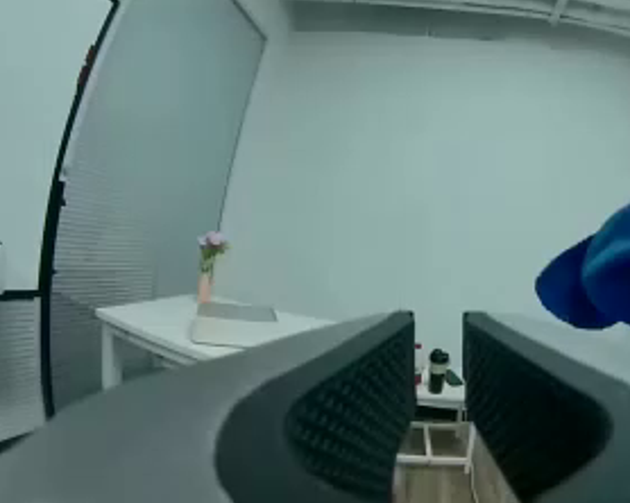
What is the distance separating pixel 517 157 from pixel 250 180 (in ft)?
6.078

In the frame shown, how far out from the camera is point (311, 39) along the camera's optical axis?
7.747 feet

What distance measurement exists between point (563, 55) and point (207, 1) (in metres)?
2.486

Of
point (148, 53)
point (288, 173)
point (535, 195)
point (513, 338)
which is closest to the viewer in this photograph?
point (513, 338)

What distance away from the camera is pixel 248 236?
2.446m

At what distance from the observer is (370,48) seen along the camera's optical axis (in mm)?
2222

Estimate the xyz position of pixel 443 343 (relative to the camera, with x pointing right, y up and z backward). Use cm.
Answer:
(75.6, -60.4, -209.9)

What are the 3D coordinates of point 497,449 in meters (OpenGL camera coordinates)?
(0.053, -0.068, -0.101)

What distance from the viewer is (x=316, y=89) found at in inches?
91.90

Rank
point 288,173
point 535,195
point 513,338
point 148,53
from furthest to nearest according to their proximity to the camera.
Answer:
point 288,173 > point 535,195 > point 148,53 > point 513,338

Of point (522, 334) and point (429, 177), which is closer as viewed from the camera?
point (522, 334)

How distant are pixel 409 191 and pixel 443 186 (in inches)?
8.89

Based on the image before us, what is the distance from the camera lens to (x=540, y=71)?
1836mm

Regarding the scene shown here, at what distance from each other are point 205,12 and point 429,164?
1648 millimetres

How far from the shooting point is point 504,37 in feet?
6.257

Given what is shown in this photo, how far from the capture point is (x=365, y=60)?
2231mm

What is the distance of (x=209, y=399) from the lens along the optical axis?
0.247 feet

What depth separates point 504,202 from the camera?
1959 mm

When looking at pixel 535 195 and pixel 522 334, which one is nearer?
pixel 522 334

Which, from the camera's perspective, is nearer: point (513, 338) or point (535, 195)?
point (513, 338)

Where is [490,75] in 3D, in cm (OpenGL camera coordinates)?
(119.3, 120.7, -195.4)

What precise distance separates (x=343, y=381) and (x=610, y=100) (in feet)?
9.244

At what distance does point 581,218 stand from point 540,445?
7.852 ft
